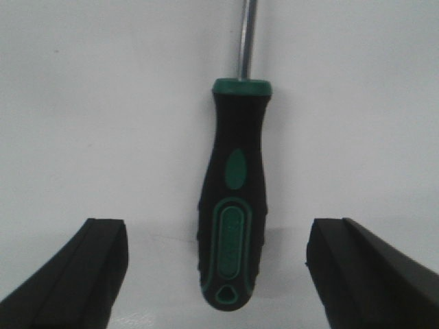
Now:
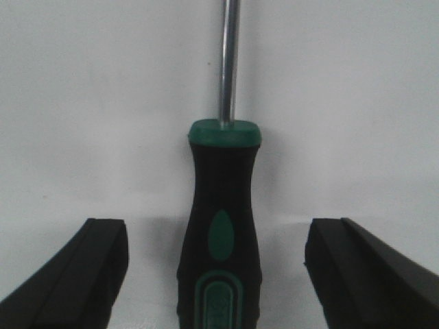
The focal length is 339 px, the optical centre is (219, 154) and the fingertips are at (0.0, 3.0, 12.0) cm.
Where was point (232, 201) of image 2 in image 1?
[247, 140]
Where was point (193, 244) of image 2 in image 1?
[214, 176]
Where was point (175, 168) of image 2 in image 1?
[199, 121]
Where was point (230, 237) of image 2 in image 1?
[245, 168]
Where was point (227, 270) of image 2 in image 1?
[240, 197]
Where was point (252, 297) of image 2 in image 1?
[259, 223]
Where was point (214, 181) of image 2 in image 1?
[233, 125]
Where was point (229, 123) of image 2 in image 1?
[246, 79]
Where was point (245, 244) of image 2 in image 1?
[257, 177]
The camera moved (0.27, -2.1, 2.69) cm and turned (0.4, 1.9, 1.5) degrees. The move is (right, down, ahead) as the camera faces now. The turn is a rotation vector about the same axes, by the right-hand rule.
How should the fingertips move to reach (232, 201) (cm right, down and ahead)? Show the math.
Match in image 1: (247, 140)
Lens distortion: small
Without the rotation = (247, 140) rotated by (-0.4, -1.9, -1.5) degrees = (235, 142)
Parallax in y = 142 - 201 = -59 px
Pixels from centre = 142 - 154 = -12 px
Depth = (focal length * move down - pixels from centre * move ahead) / parallax = (339 * (-2.1) - (-12) * 2.69) / (-59) = (-711.9 - (-32.28)) / (-59) = -679.62 / (-59) = 11.5 cm
Right of the camera = (x - centre x) * depth / focal length = (232 - 219) * 11.5 / 339 = 0.4 cm
Down from the camera = (y - centre y) * depth / focal length = (201 - 154) * 11.5 / 339 = 1.6 cm
Offset = (right, down, depth) - fingertips = (0.4, 1.6, 11.5) - (0.0, 3.0, 12.0) = (0.4, -1.4, -0.5) cm
Between the fingers? maybe
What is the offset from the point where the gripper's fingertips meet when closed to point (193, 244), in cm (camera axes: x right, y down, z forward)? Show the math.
Match in image 1: (214, 176)
Lens distortion: small
Without the rotation = (214, 176) rotated by (-0.4, -1.9, -1.5) degrees = (203, 179)
Parallax in y = 179 - 244 = -65 px
Pixels from centre = 179 - 154 = 25 px
Depth = (focal length * move down - pixels from centre * move ahead) / parallax = (339 * (-2.1) - 25 * 2.69) / (-65) = (-711.9 - 67.25) / (-65) = -779.15 / (-65) = 12.0 cm
Right of the camera = (x - centre x) * depth / focal length = (193 - 219) * 12.0 / 339 = -0.9 cm
Down from the camera = (y - centre y) * depth / focal length = (244 - 154) * 12.0 / 339 = 3.2 cm
Offset = (right, down, depth) - fingertips = (-0.9, 3.2, 12.0) - (0.0, 3.0, 12.0) = (-0.9, 0.2, 0.0) cm
Between the fingers? yes
